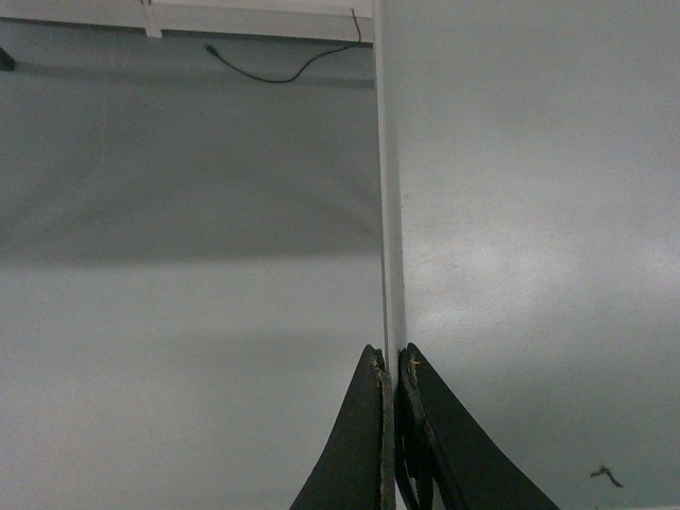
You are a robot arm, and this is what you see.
### What's the depth of point (525, 122) in this frame in cm? Answer in a sentence.
Point (525, 122) sits 12.7 centimetres from the camera.

### Judging from the image, how far is point (159, 35) from point (401, 63) in cm? Answer in a sentence.
From point (159, 35) to point (401, 63) it is 137.6 centimetres.

### From where this photo was taken, how far away is point (401, 63) in cm? Answer in a sentence.
The z-distance from the camera to point (401, 63) is 13.5 centimetres.

### Find the real distance, not the image one, between point (520, 174) and point (630, 452). [cm] Answer in a sentence.
Point (630, 452) lies at a distance from point (520, 174) of about 8.1 centimetres.

### So how far away from us is point (593, 81) in this picture in cm? Answer in a sentence.
Relative to the camera, point (593, 81) sits at a depth of 13.8 centimetres.

